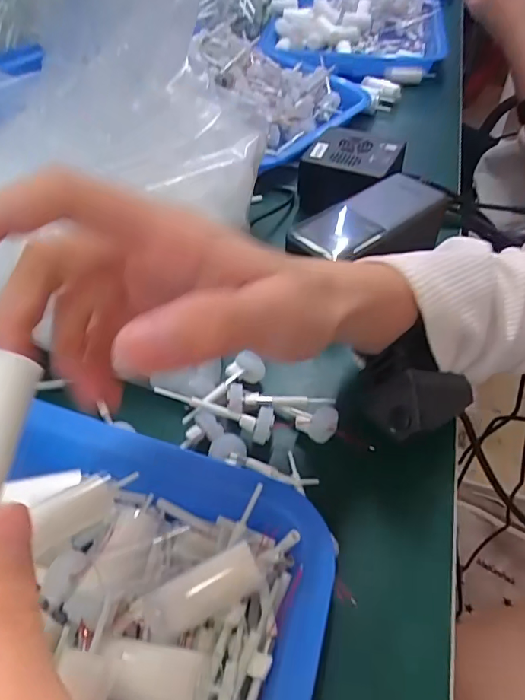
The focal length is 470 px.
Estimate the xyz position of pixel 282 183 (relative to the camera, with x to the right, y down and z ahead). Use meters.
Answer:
(0.020, -0.164, 0.467)

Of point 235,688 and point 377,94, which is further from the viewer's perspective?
point 377,94

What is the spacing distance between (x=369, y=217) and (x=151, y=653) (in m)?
0.295

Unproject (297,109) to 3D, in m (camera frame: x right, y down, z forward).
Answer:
(0.037, -0.260, 0.512)

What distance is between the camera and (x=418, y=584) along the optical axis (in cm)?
23.1

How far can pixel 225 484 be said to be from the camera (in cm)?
23.3

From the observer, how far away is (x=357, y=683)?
0.699 ft

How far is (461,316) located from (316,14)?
2.302 ft

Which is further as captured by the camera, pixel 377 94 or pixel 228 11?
pixel 228 11

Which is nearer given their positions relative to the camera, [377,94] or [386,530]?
[386,530]

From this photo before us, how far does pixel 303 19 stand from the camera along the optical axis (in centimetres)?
72.1

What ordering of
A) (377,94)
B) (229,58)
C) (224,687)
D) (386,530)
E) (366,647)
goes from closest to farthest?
(224,687) → (366,647) → (386,530) → (229,58) → (377,94)

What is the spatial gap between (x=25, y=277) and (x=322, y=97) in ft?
1.645

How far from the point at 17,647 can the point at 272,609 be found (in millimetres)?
121

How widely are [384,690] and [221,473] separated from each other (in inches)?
4.71

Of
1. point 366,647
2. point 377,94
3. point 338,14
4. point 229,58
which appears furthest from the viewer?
point 338,14

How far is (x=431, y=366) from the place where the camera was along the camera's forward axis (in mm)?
246

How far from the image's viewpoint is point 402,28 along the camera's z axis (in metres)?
0.771

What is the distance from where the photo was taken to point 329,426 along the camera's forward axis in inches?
10.83

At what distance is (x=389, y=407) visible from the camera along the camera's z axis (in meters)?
0.226

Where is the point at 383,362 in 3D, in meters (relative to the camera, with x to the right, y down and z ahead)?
(0.062, 0.006, 0.245)

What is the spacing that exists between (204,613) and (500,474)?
0.817m

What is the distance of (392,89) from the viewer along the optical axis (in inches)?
23.22
